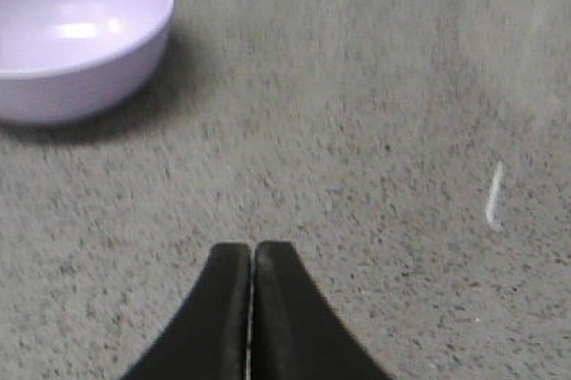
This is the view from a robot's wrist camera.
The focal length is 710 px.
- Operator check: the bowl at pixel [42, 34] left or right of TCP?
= left
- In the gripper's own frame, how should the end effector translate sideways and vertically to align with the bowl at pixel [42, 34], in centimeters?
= 12.0 to the left / 3.2 down
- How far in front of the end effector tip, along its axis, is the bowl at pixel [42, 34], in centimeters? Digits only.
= 30.2
